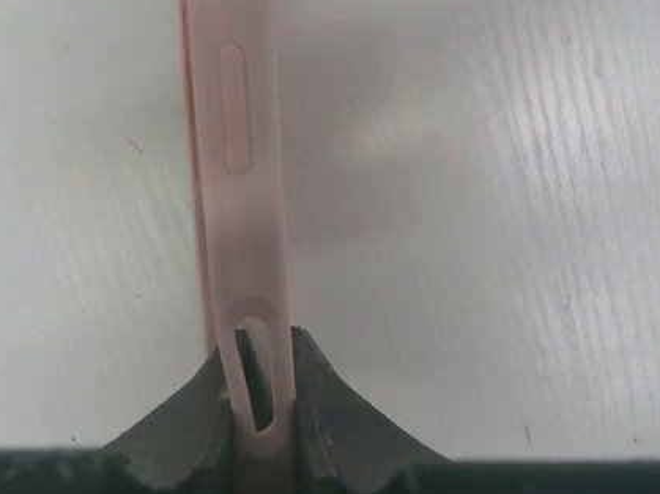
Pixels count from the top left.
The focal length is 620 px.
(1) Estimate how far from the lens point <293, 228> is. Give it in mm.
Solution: about 174 mm
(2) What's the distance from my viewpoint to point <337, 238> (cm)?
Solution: about 17.3 cm
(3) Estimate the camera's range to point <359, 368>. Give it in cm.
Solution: about 17.9 cm
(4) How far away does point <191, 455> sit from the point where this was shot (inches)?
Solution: about 2.9 in
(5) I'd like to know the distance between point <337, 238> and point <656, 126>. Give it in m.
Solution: about 0.082 m
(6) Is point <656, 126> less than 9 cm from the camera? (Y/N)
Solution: N
